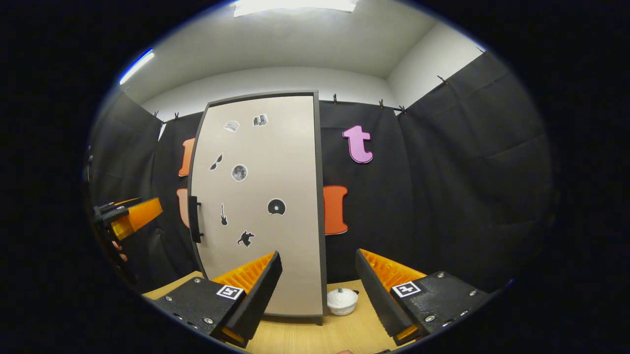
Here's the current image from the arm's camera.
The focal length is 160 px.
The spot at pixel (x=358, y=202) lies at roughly 836mm from the camera.
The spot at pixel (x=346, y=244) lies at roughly 788mm from the camera.
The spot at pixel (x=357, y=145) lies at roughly 906mm from the camera.
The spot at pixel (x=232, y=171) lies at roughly 387mm from the camera.
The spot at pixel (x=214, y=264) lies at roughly 339mm from the camera.
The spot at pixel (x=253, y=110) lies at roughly 425mm from the camera.
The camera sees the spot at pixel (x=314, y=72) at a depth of 1657mm.
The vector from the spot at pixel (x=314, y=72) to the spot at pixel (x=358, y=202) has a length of 2002mm.
